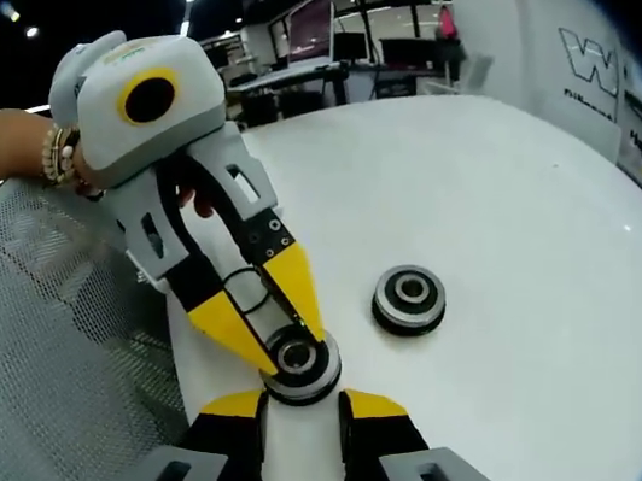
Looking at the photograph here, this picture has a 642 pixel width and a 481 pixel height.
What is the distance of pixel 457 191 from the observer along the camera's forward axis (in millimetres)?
243

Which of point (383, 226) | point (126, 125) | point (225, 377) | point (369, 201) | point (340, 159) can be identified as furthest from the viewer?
point (340, 159)

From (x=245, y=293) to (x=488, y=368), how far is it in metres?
0.168

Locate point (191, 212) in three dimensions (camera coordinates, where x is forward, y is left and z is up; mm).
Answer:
(276, 153, 36)

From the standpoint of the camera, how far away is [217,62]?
2.560 m

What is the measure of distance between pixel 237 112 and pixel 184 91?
3817 millimetres

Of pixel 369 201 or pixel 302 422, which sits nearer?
pixel 302 422

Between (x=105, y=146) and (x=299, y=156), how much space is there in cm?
28.7

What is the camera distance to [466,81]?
1486mm

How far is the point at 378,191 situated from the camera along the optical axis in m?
0.255

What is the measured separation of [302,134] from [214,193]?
342 millimetres

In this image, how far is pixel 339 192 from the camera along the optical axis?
260 mm

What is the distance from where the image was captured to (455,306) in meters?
0.145

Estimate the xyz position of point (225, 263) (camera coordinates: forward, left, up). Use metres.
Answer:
(0.201, 0.080, -0.018)

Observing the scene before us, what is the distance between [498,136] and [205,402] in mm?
584

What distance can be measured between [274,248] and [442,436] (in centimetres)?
12.8

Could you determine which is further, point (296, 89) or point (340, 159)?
point (296, 89)

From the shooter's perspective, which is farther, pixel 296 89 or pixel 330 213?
pixel 296 89

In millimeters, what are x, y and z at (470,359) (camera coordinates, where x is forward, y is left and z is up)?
(117, -88, -66)

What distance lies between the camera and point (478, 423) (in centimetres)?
8.8

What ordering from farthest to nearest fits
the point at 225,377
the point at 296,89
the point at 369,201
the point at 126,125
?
the point at 296,89
the point at 369,201
the point at 225,377
the point at 126,125

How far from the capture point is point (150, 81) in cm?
7.4

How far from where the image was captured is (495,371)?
0.108 m
